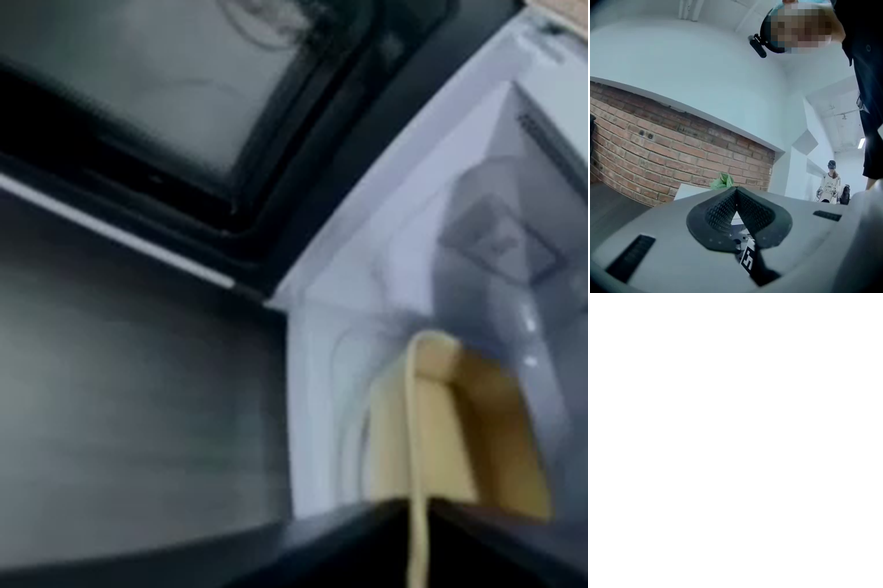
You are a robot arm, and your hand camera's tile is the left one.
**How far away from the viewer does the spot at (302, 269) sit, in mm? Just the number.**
240

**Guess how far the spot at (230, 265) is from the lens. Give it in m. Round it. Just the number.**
0.25

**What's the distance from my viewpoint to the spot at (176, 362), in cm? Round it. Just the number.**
22

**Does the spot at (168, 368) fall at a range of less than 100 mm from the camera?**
nope

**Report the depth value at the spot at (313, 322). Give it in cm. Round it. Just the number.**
23

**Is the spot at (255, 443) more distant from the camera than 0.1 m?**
yep

